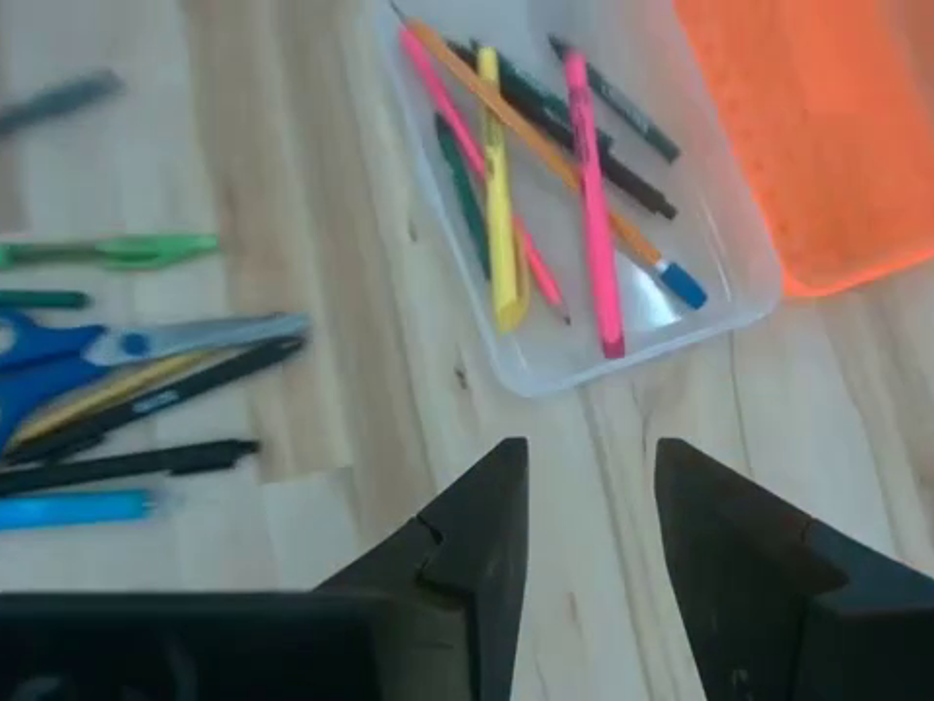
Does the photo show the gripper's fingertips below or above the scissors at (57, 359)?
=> below
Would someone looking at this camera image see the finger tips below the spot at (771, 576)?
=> no
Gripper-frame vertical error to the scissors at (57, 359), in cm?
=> down 4.8
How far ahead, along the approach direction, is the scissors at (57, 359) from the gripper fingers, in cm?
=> 17.4
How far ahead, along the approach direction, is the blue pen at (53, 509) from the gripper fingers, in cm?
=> 14.1
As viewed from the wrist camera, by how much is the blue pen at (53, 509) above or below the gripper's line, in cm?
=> down 10.6
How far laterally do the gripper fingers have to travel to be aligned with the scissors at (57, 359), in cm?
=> left 23.0
